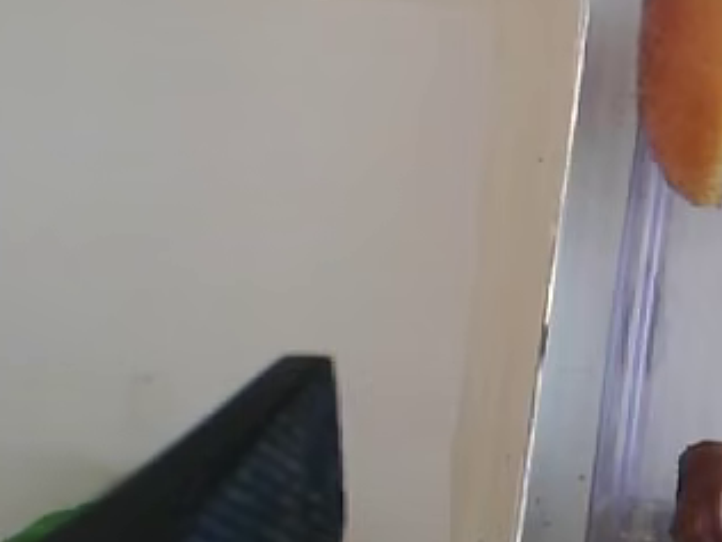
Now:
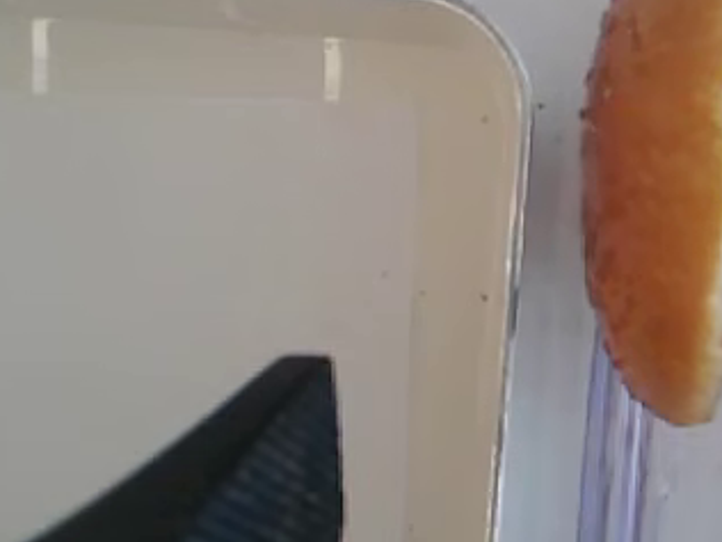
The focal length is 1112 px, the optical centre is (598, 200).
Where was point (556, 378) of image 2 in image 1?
[593, 220]
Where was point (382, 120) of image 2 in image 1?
[469, 15]
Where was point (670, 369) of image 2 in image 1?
[703, 140]
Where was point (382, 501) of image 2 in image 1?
[451, 311]
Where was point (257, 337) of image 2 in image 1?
[359, 179]
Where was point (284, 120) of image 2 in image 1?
[391, 12]
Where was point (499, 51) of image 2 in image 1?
out of view
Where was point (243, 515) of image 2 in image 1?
on the gripper
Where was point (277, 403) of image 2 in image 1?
on the gripper
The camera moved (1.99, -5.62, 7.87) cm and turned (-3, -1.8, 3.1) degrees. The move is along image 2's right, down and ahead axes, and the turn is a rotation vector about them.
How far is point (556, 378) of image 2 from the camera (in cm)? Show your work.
Match in image 1: (593, 220)
Lens distortion: small
Corrected for the turn = (593, 220) rotated by (3, 1.8, -3.1) degrees = (627, 161)
Disparity in y = 161 - 378 = -217 px
Pixels from centre = 161 - 200 = -39 px
Depth = (focal length × move down - pixels from centre × move ahead) / disparity = (1112 × (-5.62) - (-39) × 7.87) / (-217) = (-6249.44 - (-306.93)) / (-217) = -5942.51 / (-217) = 27.4 cm
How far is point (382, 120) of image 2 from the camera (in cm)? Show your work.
Match in image 1: (469, 15)
Lens distortion: small
Corrected for the turn = (469, 15) rotated by (3, 1.8, -3.1) degrees = (492, -38)
Disparity in y = -38 - 120 = -158 px
Pixels from centre = -38 - 200 = -238 px
Depth = (focal length × move down - pixels from centre × move ahead) / disparity = (1112 × (-5.62) - (-238) × 7.87) / (-158) = (-6249.44 - (-1873.06)) / (-158) = -4376.38 / (-158) = 27.7 cm
